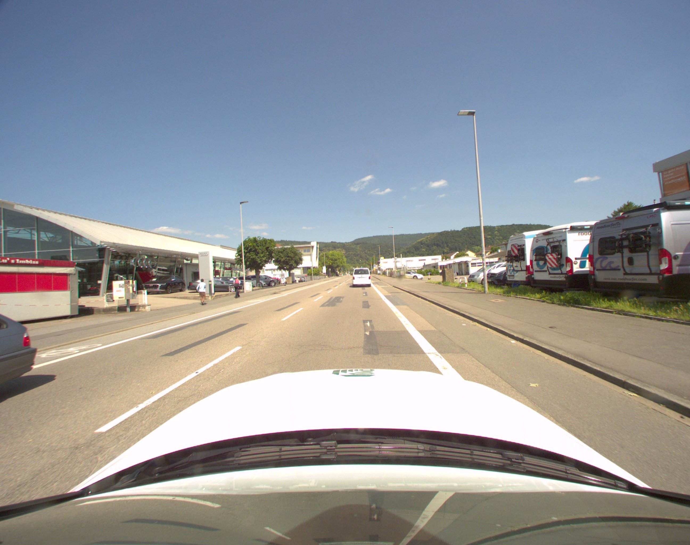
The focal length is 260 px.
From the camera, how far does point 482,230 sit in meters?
12.8

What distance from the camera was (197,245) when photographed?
3919 cm

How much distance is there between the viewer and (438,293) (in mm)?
14807

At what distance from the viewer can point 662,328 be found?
4900mm

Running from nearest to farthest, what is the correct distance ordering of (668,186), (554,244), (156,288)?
(554,244) < (156,288) < (668,186)

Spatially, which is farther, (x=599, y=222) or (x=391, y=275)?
(x=391, y=275)

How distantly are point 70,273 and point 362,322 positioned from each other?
49.3ft

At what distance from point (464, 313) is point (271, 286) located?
29.2m

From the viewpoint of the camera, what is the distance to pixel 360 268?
2579 centimetres

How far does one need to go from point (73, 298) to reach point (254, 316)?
10.3m

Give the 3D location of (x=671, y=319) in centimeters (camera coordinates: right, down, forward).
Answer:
(657, 98, 528)

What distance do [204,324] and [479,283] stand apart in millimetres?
15618

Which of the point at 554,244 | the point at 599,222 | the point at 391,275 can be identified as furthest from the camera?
the point at 391,275

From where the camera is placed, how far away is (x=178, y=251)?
95.3ft

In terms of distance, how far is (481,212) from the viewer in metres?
12.8

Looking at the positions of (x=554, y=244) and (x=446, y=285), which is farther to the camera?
(x=446, y=285)

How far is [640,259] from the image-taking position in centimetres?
657

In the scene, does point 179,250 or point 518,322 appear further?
point 179,250

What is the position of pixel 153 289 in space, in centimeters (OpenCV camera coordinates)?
(-1692, 160, 2228)

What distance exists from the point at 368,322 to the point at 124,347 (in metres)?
6.33

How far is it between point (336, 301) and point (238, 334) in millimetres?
7506

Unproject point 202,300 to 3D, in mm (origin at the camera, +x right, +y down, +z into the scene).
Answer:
(-9618, 1884, 16862)

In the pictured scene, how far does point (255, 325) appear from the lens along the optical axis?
8.17 meters
